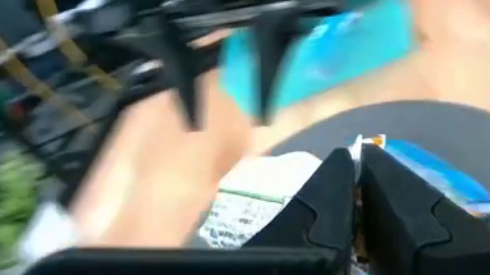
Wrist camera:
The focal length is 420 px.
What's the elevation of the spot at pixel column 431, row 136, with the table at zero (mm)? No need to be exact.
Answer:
0 mm
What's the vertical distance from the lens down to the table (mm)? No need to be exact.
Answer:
290 mm
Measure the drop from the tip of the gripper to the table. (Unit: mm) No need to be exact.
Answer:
214 mm
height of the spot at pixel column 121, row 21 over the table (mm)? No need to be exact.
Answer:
229 mm
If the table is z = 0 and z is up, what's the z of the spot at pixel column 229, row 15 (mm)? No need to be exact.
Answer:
200 mm
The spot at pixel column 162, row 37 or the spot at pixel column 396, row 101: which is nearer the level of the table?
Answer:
the spot at pixel column 396, row 101
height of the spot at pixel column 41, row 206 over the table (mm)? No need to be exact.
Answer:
73 mm
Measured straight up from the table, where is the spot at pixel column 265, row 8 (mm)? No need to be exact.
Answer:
196 mm
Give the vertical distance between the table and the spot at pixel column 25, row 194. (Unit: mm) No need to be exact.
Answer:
100 mm
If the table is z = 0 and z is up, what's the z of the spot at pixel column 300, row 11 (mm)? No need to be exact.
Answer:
187 mm
